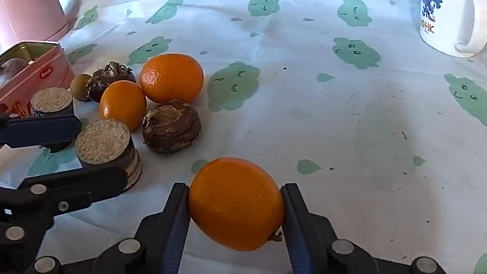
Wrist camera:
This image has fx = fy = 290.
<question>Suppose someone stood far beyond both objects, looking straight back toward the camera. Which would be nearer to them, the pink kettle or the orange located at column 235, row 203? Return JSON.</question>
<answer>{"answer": "the pink kettle"}</answer>
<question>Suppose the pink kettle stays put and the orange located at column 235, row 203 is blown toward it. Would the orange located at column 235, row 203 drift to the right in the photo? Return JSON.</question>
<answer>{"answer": "no"}</answer>
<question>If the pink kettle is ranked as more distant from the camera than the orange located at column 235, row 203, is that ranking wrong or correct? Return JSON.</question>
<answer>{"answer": "correct"}</answer>
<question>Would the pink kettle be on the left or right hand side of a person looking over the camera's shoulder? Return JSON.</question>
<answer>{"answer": "left"}</answer>
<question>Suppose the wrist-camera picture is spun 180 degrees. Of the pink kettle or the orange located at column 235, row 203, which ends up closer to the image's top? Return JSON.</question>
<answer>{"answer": "the orange"}</answer>
